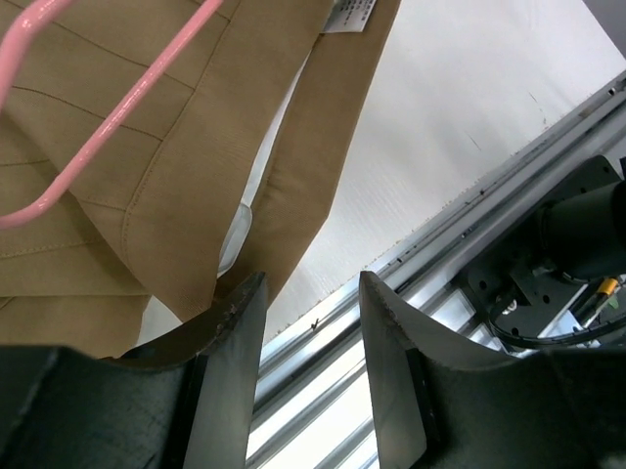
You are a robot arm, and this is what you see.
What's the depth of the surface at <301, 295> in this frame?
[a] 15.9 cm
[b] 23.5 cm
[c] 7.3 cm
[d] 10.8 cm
b
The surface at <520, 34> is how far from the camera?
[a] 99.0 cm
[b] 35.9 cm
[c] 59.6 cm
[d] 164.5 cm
b
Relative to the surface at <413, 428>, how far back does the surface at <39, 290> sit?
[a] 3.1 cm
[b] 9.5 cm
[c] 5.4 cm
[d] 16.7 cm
b
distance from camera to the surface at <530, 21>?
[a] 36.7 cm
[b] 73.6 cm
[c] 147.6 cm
a
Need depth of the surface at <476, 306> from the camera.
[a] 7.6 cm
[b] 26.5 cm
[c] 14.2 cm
b
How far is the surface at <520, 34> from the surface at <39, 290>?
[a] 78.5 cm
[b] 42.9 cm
b
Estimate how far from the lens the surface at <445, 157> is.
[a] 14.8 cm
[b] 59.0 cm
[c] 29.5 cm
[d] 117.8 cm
c
